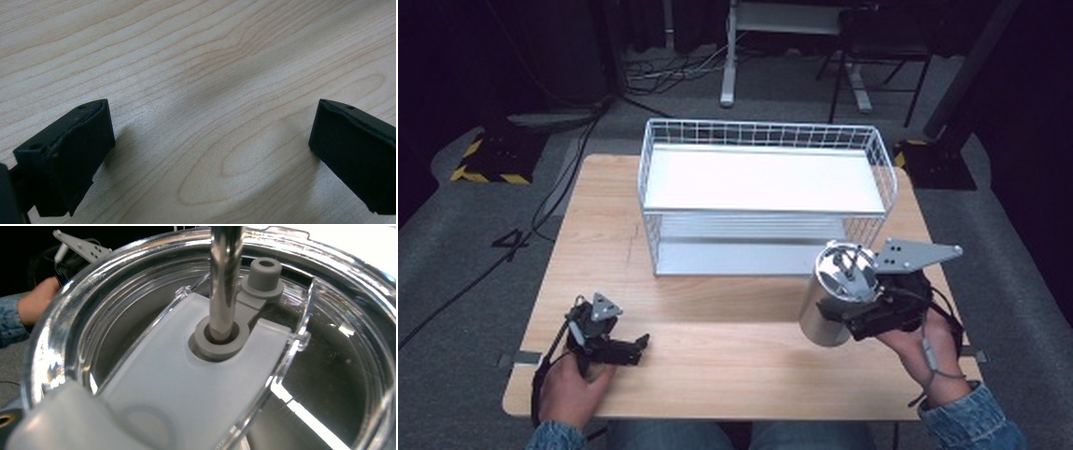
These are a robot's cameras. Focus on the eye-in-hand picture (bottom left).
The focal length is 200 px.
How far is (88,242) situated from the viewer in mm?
334

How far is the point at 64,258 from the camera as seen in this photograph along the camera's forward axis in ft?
1.066

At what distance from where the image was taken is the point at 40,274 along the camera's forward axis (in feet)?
1.263

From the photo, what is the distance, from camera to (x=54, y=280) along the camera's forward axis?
379mm

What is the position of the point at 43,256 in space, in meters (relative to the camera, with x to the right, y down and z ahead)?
(-0.264, -0.140, 0.345)

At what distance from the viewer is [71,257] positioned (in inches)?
12.93

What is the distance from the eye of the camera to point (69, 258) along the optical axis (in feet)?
1.077

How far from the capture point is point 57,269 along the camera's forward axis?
336 mm

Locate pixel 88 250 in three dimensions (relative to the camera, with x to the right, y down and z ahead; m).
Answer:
(-0.177, -0.141, 0.326)

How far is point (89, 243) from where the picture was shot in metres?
0.336

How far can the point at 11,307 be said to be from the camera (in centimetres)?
35.5
